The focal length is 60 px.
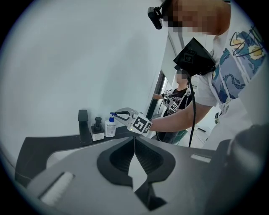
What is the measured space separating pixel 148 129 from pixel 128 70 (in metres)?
0.39

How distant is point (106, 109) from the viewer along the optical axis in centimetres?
39.6

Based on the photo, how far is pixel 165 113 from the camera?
780mm

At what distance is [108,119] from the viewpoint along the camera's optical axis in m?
0.43

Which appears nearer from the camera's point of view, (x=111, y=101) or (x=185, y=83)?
(x=111, y=101)

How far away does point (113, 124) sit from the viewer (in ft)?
1.18

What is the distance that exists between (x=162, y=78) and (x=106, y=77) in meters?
1.29

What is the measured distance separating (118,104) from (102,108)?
0.12m

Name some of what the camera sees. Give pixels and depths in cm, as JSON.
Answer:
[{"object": "dark pump bottle", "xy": [97, 131], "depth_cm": 30.8}, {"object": "white bottle", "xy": [110, 128], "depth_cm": 35.6}]

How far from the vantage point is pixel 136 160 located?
296mm

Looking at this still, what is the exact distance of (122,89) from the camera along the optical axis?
16.95 inches

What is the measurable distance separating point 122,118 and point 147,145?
26.4 centimetres

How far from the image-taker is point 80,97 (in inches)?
10.25

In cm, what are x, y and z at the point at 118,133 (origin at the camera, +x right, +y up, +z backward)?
(-13.0, -20.4, -46.1)

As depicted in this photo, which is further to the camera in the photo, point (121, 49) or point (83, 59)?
point (121, 49)

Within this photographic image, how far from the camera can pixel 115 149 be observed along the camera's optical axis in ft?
0.21

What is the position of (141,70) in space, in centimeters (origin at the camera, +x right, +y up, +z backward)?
(4.8, 30.2, -47.8)

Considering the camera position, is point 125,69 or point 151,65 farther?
point 151,65
